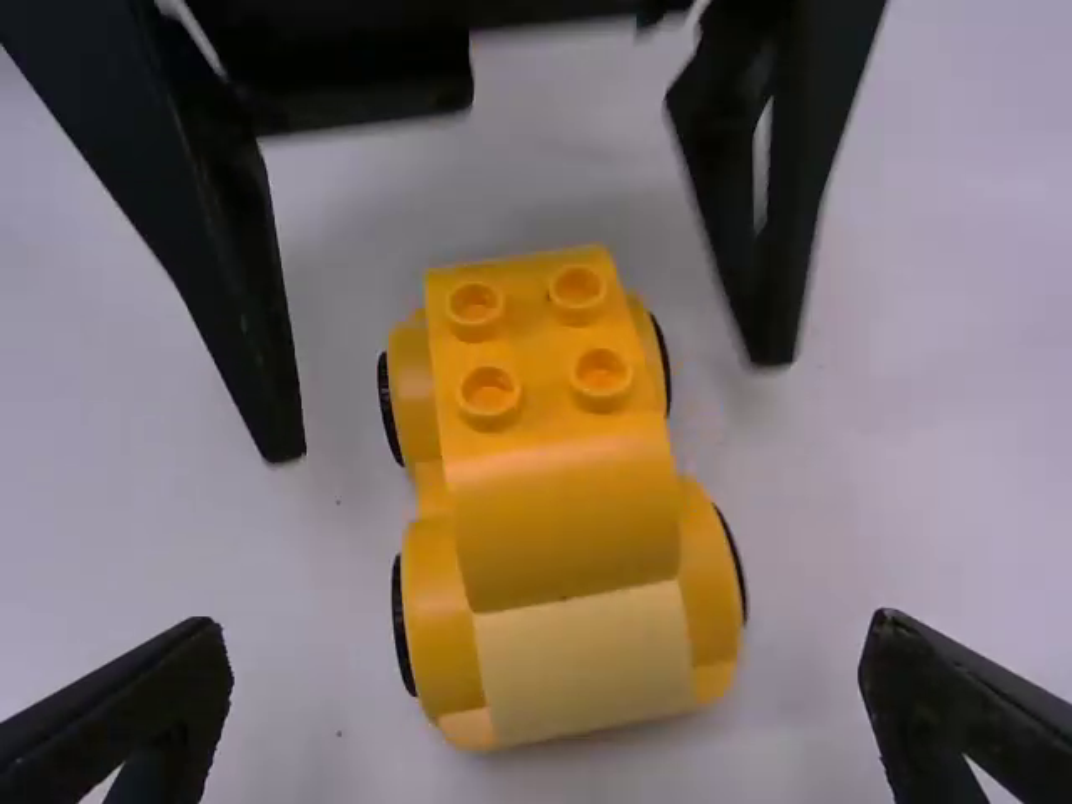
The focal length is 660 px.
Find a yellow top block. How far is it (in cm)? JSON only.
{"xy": [561, 486], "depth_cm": 9.1}
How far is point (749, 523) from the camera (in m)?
0.144
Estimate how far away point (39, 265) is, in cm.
19.6
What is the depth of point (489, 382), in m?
0.097
